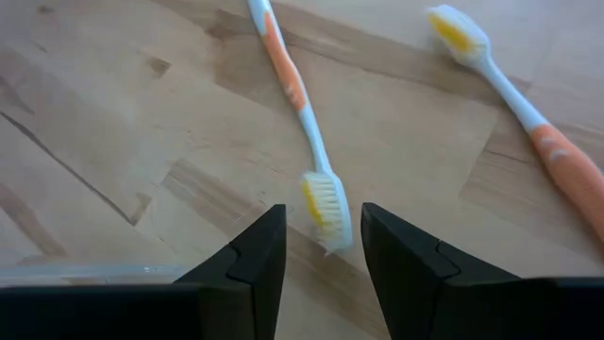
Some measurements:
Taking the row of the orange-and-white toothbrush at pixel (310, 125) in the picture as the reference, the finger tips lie below it.
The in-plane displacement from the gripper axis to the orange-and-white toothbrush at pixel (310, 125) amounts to 0.2 inches left and 0.9 inches up.
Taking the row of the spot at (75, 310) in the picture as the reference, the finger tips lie above it.
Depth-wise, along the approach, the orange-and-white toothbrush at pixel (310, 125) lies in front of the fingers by 2.0 inches.
